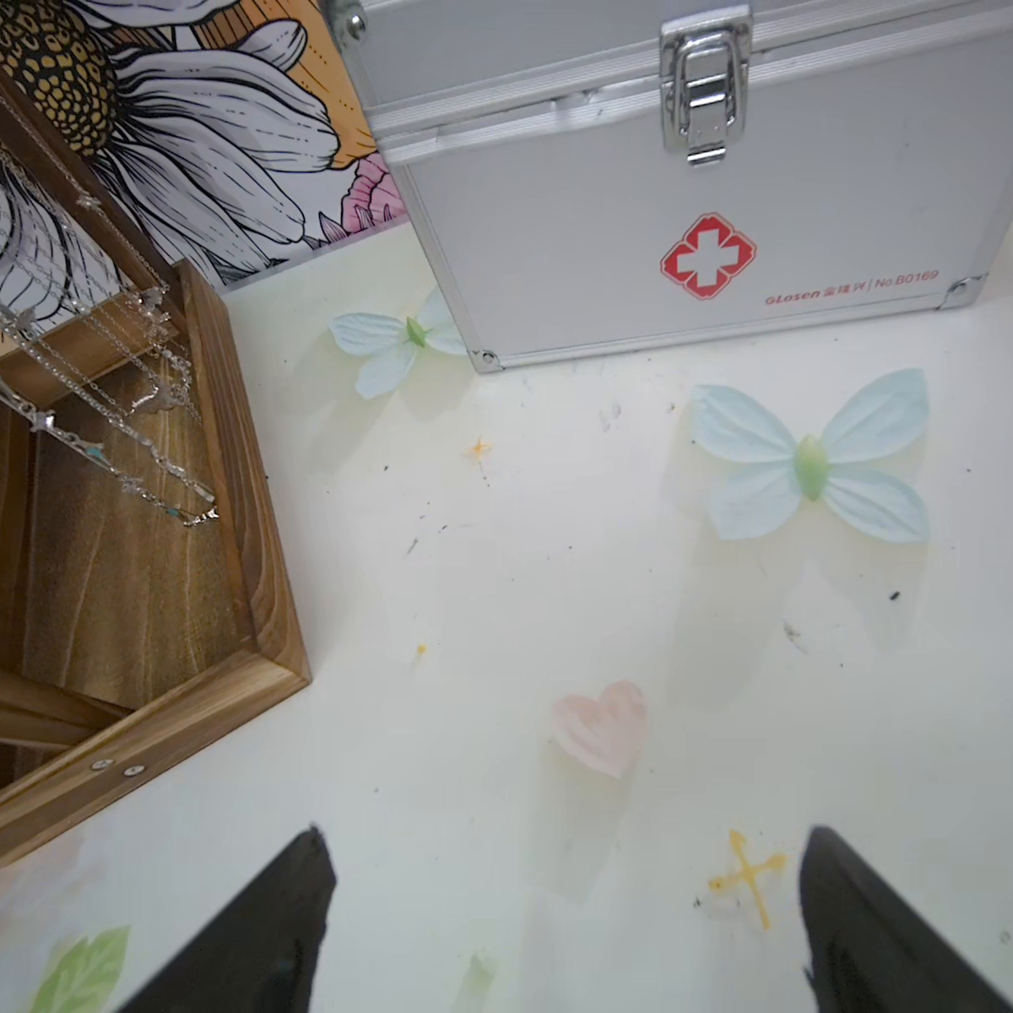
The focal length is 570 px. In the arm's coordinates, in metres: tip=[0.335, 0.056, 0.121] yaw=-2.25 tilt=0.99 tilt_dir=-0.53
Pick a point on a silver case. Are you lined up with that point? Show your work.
Silver case: pixel (601, 219)
Spot straight below the gripper: (641, 864)
Offset right in the image ≈ 0.003 m
Offset up in the image ≈ 0.225 m
Image right, in the arm's axes = (cos(yaw), sin(yaw)) = (cos(-2.25), sin(-2.25)) = (-0.628, -0.778)
Image up, in the arm's axes = (-sin(yaw), cos(yaw)) = (0.778, -0.628)
Move = offset right × image right + offset up × image up = 0.003 × (-0.628, -0.778) + 0.225 × (0.778, -0.628) = (0.173, -0.144) m
New position = tip + move = (0.335, 0.056) + (0.173, -0.144) = (0.508, -0.088) m
Length of the move = √(0.173² + (-0.144)²) = 0.225 m
Lined up (within 0.02 m)? 0.225 ≥ 0.02, so no
